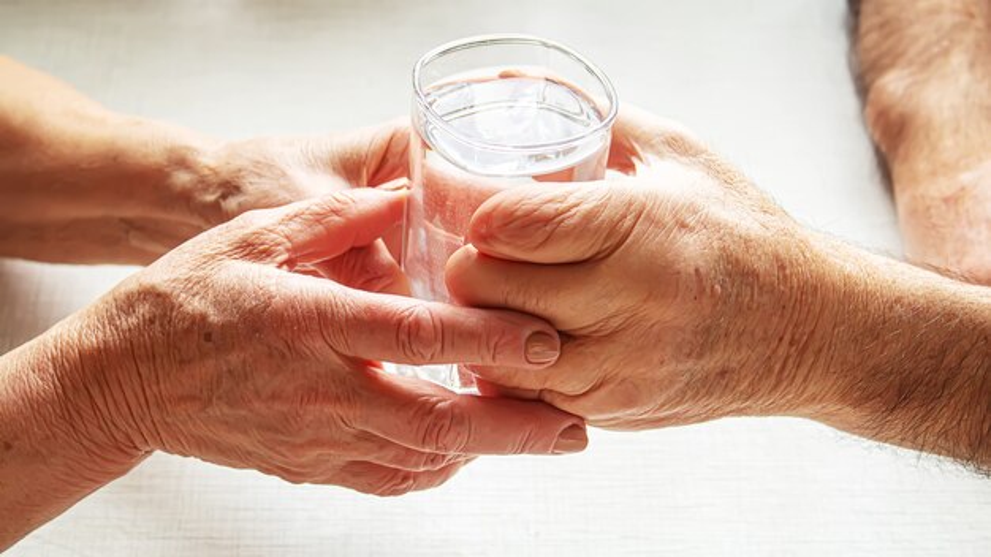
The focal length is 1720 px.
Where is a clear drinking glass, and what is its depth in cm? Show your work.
Pixel: (493, 146)
Edge pixels: (394, 367), (550, 41)
Size in pixels = sqrt((550 - 394)^2 + (367 - 41)^2) = 361 px
Actual size ≈ 12.0 cm
Depth = focal length * actual size / size in pixels = 1720 * 12.0 / 361 = 57.2 cm
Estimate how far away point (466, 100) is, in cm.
58.2
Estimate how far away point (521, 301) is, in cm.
55.5
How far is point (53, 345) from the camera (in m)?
0.591
